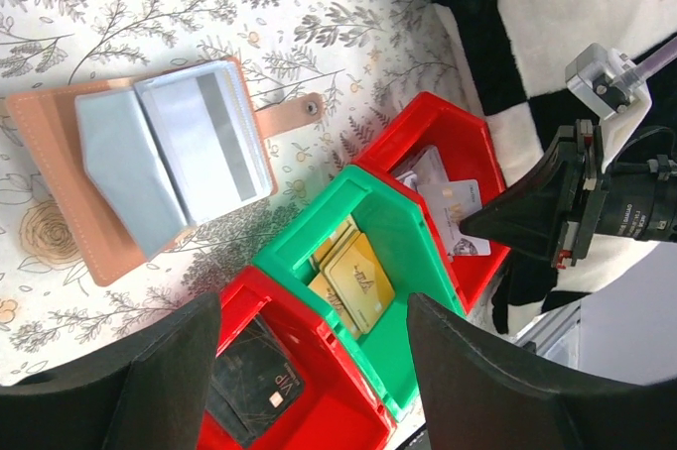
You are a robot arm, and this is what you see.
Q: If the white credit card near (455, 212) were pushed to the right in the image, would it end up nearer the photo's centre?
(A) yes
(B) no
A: (B) no
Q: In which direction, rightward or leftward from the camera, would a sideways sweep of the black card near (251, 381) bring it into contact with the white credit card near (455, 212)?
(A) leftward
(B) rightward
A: (B) rightward
